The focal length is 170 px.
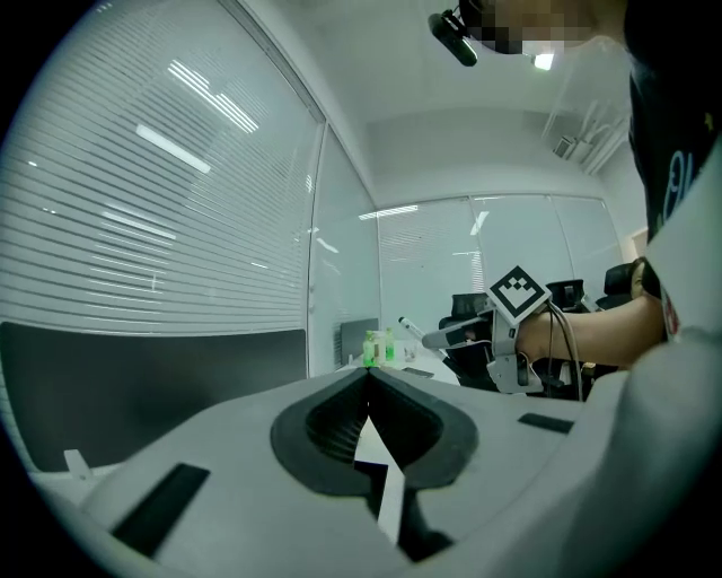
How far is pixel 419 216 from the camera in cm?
194.3

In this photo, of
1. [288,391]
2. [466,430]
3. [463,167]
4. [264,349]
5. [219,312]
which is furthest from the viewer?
[463,167]

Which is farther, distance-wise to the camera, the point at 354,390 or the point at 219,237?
the point at 219,237

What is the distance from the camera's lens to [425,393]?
68mm

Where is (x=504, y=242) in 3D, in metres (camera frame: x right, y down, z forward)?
(1.585, -0.484, 1.576)

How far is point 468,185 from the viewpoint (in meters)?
1.733

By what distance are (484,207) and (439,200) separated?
1.842 ft

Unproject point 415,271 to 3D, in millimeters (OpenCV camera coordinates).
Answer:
(574, -151, 1865)

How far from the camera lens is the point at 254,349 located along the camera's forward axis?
405 mm

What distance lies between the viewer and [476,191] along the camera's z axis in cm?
169.5

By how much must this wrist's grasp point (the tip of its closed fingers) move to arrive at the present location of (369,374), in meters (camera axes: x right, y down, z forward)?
(-0.005, 0.001, -0.014)

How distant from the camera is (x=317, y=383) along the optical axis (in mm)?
80

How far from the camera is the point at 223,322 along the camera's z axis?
14.48 inches

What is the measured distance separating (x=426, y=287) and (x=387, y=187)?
138.0cm

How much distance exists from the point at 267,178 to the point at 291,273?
377 mm

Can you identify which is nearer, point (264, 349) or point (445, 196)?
point (264, 349)

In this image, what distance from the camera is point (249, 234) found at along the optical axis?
463 mm

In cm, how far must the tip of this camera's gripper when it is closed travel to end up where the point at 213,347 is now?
40.8

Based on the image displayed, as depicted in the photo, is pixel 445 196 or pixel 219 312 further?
pixel 445 196

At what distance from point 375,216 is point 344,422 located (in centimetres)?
220.1

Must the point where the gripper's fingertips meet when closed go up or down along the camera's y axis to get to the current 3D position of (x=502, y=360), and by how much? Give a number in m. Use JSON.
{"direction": "down", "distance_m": 0.042}

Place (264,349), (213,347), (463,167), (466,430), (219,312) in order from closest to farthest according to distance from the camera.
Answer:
(466,430) → (213,347) → (219,312) → (264,349) → (463,167)

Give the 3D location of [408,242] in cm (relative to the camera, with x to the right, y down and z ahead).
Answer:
(52.2, -50.5, 193.9)

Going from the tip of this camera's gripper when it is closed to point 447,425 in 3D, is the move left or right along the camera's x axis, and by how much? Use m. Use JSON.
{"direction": "right", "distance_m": 0.020}

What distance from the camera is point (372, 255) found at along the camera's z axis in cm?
178.1

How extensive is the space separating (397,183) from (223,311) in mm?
2303

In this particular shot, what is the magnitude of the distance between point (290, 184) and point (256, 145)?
21.6cm
